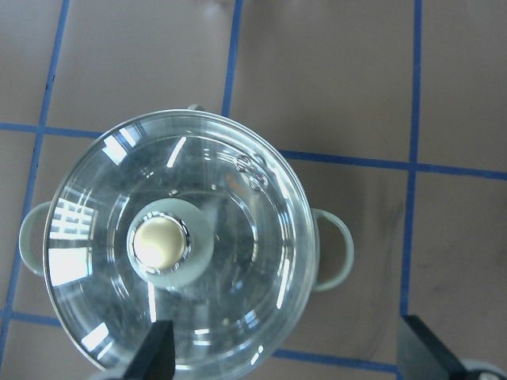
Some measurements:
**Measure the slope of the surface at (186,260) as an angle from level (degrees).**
71°

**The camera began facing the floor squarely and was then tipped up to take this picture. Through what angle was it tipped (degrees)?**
7°

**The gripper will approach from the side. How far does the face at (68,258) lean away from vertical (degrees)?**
38°

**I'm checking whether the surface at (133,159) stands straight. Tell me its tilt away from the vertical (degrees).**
40°

